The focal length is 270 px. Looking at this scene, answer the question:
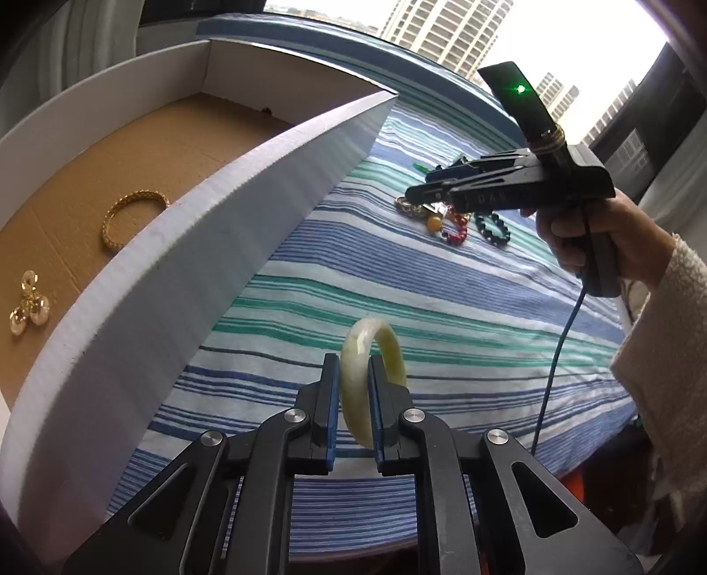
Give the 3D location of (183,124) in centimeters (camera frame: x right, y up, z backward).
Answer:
(-20.7, 20.8, -24.3)

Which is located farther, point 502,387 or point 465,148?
point 465,148

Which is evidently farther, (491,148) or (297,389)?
(491,148)

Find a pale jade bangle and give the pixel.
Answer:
(355,374)

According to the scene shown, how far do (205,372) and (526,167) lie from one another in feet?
0.838

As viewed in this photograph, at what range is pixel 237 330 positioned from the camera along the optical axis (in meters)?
0.163

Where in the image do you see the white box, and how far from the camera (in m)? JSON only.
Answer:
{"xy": [248, 230], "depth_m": 0.131}

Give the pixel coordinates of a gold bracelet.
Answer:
(133, 217)

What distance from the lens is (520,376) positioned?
0.231 meters

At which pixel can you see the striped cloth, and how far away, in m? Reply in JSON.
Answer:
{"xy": [442, 310], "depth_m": 0.235}

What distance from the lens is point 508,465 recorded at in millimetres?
53

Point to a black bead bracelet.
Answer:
[493,228]

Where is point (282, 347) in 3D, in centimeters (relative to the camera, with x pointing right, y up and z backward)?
(-4.4, -3.5, -16.8)

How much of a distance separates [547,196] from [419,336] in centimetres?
14.4

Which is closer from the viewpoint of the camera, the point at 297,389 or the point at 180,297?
the point at 180,297

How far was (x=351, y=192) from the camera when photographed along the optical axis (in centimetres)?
27.1

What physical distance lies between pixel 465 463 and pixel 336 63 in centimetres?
68.7

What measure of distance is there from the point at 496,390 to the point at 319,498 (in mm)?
176

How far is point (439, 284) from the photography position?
0.822 feet

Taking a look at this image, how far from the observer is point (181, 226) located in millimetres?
78

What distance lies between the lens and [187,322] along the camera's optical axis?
4.56 inches

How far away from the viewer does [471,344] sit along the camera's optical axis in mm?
228
